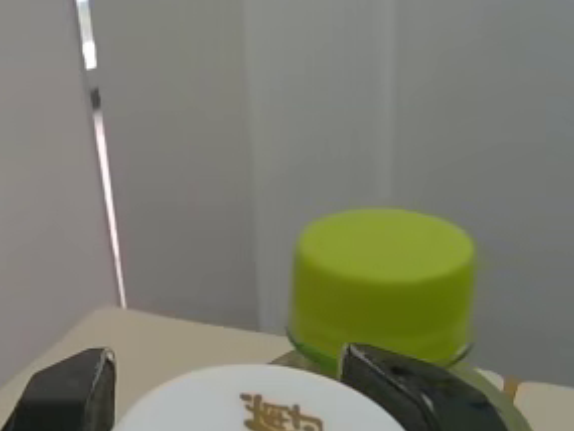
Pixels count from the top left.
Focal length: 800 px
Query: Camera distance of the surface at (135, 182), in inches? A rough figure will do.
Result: 34in
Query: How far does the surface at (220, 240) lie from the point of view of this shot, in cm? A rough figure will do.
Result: 85cm
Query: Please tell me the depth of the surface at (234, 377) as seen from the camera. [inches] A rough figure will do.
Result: 3in
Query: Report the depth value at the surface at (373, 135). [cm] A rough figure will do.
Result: 83cm
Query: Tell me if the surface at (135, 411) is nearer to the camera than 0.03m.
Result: no
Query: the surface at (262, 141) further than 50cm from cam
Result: yes
